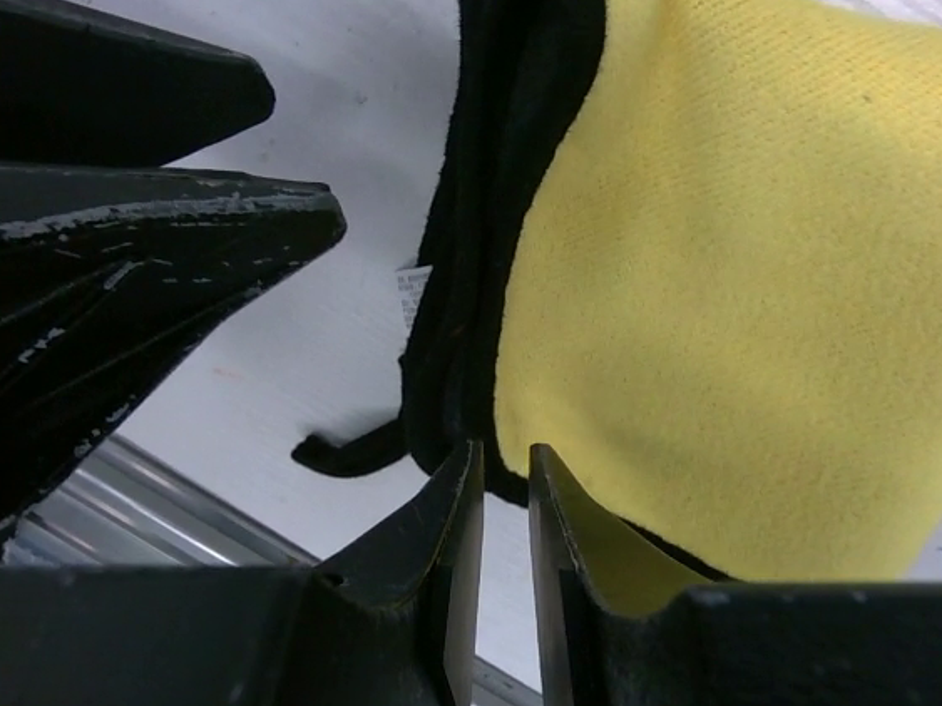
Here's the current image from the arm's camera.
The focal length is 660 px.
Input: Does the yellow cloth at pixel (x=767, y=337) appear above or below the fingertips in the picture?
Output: above
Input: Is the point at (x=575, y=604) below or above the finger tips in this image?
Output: below
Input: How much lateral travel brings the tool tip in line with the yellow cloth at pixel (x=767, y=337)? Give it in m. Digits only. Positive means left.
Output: -0.065
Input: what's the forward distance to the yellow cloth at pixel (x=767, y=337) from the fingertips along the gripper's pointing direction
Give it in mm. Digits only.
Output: 30
